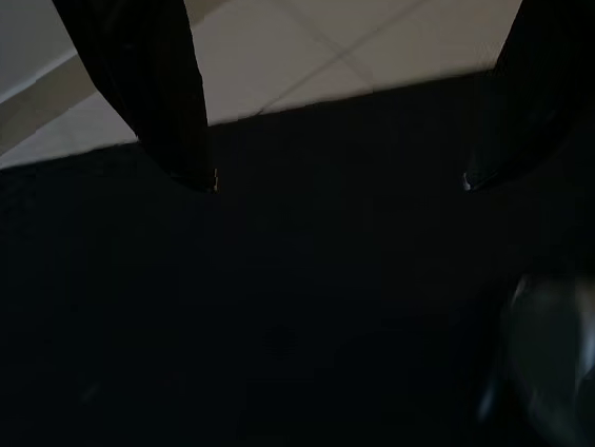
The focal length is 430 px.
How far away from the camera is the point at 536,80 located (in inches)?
2.99

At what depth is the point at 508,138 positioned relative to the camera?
88mm

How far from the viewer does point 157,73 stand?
2.77 inches

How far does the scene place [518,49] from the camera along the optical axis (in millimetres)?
82

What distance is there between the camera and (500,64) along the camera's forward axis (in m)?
0.09

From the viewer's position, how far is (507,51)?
0.289 feet
